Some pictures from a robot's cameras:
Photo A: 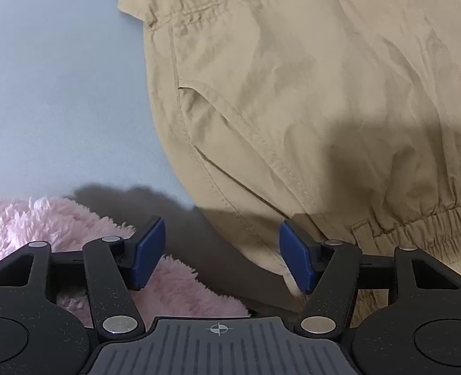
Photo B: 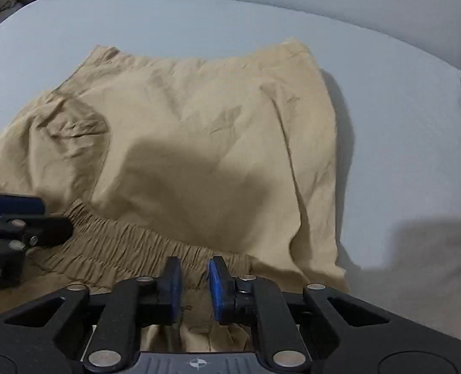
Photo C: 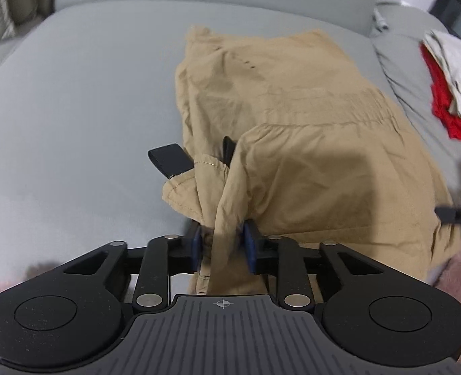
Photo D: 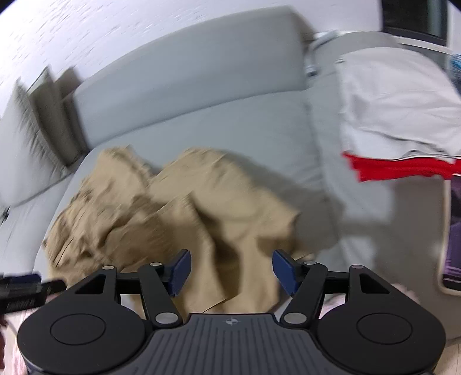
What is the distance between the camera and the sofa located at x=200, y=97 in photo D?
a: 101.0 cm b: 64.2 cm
b
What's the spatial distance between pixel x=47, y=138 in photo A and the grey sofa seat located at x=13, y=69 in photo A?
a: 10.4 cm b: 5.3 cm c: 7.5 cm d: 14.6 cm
a
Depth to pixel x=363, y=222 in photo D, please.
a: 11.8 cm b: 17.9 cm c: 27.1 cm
c
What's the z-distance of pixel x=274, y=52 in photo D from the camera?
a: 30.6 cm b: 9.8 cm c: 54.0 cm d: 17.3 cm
c
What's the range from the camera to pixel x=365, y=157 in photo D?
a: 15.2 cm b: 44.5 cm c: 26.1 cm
c
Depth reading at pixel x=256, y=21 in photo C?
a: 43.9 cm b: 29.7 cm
a
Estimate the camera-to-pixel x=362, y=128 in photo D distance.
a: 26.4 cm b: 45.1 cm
a
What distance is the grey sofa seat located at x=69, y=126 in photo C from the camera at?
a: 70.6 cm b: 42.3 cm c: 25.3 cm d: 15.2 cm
c
